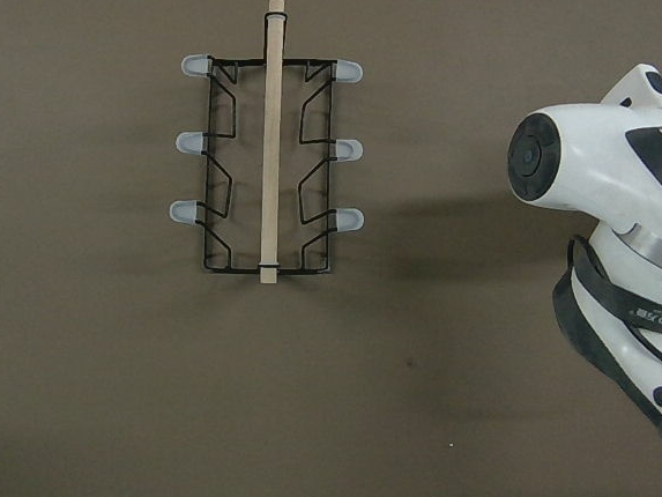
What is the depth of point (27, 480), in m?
0.82
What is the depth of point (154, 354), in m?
0.84
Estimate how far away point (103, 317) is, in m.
0.84
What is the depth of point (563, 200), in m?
0.59
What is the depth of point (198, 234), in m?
0.85
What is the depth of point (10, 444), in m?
0.82
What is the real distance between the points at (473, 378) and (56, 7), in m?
0.61
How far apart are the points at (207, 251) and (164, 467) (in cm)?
22.6
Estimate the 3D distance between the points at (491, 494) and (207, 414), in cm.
30.4
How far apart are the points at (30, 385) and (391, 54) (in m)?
0.53
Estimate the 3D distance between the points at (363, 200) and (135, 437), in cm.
34.4
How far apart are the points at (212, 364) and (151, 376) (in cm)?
6.5
